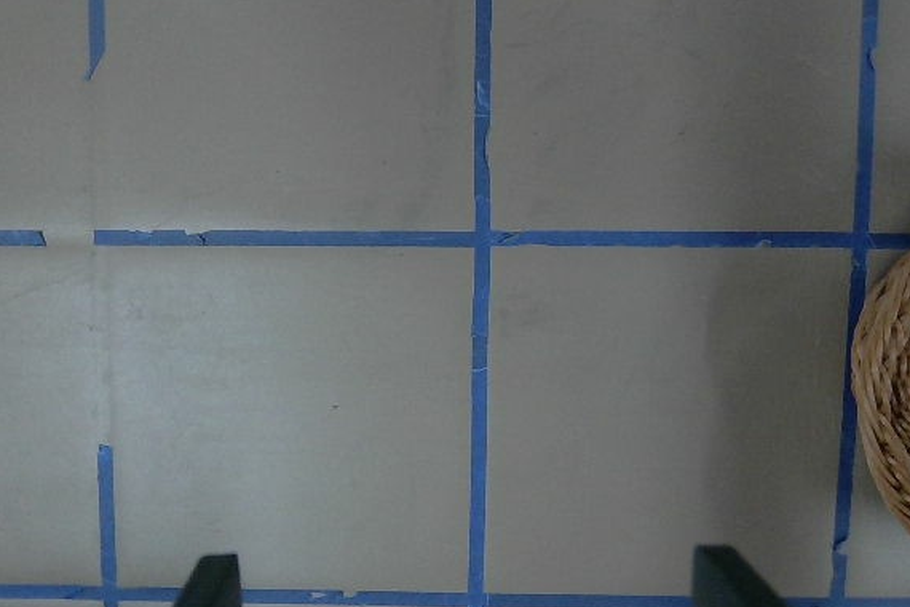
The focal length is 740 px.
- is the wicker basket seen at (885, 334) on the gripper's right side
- yes
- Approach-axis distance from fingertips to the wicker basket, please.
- 24.3 cm
